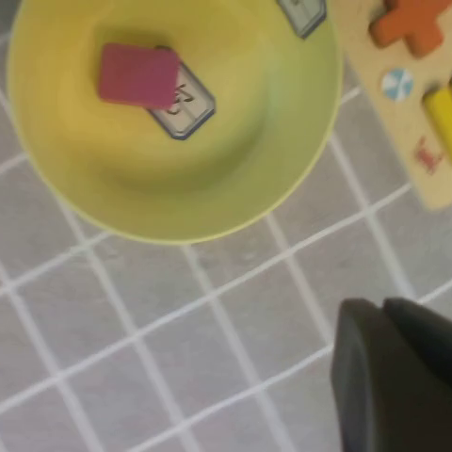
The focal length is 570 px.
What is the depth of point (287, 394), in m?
0.263
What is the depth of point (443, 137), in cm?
24.8
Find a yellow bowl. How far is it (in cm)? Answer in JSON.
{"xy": [151, 187], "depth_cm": 25.0}
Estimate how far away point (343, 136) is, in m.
0.253
